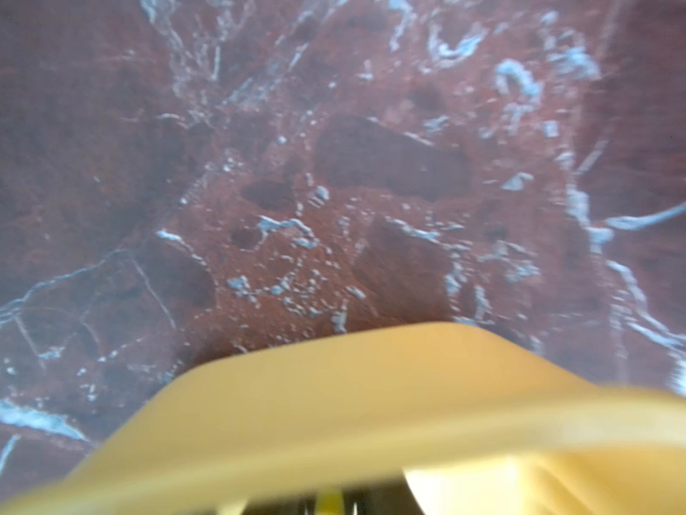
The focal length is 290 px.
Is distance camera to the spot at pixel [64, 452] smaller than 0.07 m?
Nope

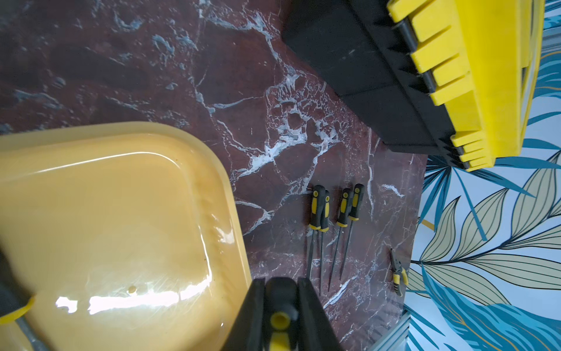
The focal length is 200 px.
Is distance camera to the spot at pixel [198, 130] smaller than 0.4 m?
Yep

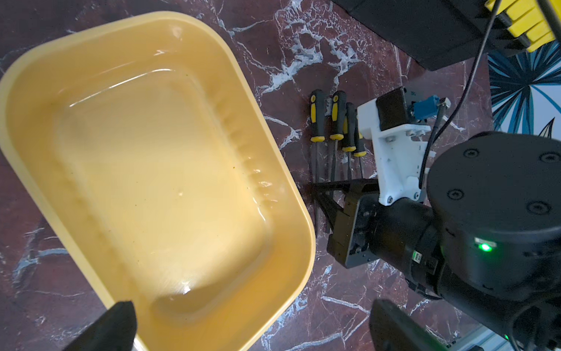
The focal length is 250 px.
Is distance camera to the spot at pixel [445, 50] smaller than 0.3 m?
Nope

